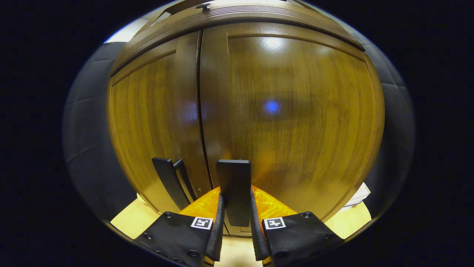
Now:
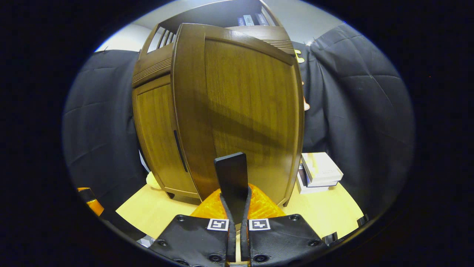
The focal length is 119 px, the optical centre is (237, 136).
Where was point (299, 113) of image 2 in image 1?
[374, 129]
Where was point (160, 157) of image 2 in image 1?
[144, 182]
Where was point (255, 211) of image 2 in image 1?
on the gripper
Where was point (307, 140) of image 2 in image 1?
hidden
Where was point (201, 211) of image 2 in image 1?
on the gripper
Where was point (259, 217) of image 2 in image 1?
on the gripper
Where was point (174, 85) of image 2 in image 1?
moved
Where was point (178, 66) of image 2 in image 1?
moved
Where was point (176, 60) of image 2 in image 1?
moved
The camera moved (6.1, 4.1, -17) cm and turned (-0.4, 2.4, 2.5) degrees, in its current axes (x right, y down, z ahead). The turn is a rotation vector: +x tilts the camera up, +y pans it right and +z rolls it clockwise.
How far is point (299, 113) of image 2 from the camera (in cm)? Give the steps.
Match in image 1: (374, 129)
Lens distortion: too large to triangulate
Depth by eye ≈ 25.9 cm
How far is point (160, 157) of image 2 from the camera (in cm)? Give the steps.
Match in image 1: (144, 182)
Lens distortion: too large to triangulate
Depth by eye ≈ 34.2 cm
